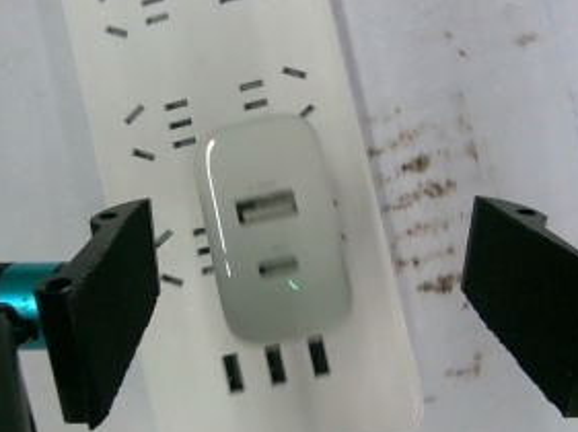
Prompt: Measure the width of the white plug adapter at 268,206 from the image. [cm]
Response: 4.1 cm

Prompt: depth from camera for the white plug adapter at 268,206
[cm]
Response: 14.2 cm

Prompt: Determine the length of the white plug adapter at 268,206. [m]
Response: 0.069 m

